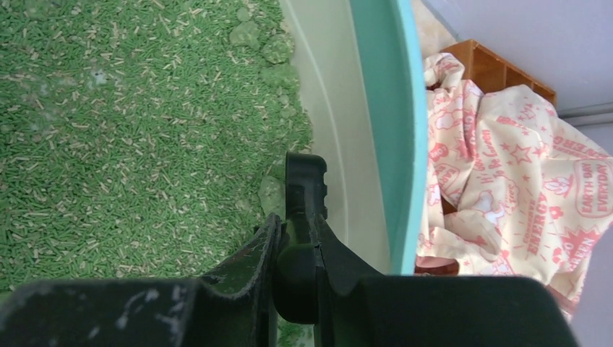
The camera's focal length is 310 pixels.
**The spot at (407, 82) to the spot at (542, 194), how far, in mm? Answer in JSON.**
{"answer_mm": 284}

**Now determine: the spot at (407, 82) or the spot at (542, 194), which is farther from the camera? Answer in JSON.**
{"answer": "spot at (542, 194)"}

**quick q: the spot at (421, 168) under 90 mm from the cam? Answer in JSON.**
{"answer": false}

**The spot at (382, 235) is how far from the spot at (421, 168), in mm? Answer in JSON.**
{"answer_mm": 101}

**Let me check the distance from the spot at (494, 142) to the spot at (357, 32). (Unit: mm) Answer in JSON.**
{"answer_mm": 247}

